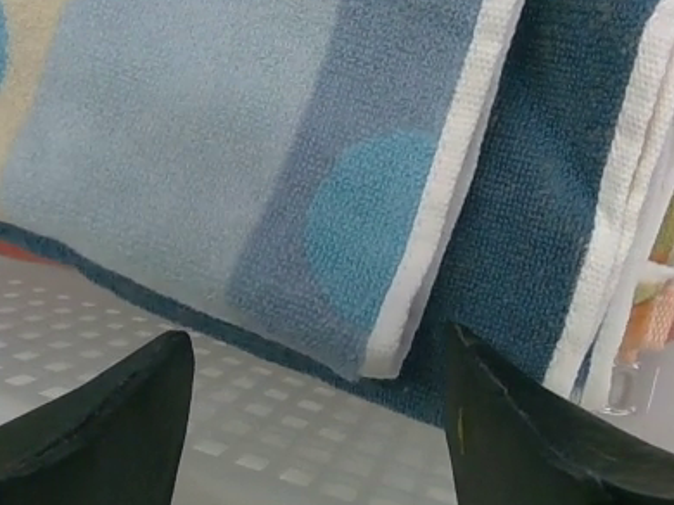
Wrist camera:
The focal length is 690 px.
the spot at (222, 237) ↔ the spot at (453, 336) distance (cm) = 5.1
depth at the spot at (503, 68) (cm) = 14.2
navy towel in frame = yes
